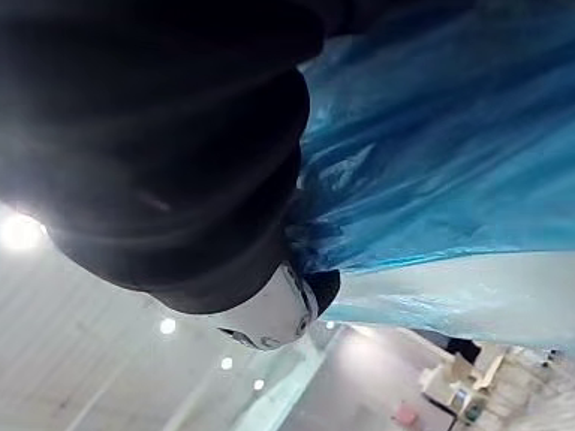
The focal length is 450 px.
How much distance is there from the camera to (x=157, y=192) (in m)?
0.055

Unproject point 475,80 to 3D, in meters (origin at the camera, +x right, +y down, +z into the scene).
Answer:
(0.029, -0.021, 0.071)

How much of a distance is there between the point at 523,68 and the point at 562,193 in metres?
0.021

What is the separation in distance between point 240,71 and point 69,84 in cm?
1.6

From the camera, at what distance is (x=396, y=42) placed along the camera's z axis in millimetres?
72

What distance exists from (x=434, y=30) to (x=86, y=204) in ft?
0.177

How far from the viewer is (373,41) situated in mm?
73

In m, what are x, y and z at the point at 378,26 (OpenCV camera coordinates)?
(0.013, -0.027, 0.070)

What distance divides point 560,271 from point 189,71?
0.102 m

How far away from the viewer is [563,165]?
0.069 m

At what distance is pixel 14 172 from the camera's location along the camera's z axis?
56mm

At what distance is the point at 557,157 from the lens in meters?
0.069

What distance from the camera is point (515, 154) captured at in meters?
0.071

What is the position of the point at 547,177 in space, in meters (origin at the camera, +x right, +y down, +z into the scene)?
(0.042, -0.006, 0.071)

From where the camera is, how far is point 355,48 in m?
0.075

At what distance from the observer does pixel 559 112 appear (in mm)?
67
